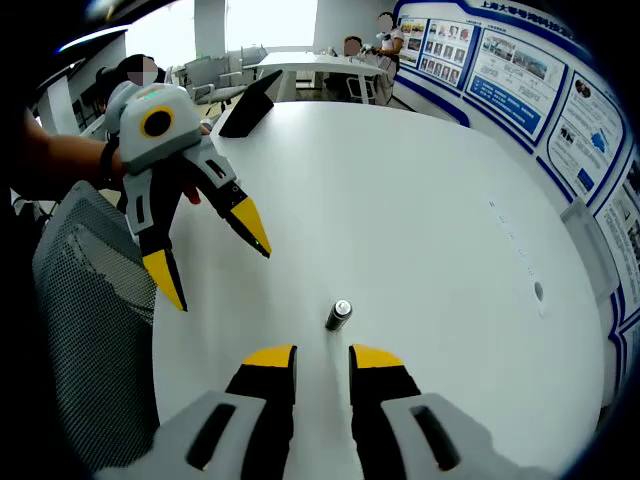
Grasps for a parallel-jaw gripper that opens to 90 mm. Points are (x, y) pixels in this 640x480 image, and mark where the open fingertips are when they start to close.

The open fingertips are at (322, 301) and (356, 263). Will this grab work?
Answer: No

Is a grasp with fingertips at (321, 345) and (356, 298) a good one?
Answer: Yes

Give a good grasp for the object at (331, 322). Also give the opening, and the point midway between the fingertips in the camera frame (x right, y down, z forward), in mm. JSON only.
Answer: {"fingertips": [[318, 308], [356, 329]], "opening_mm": 37, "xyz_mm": [11, 60, 171]}

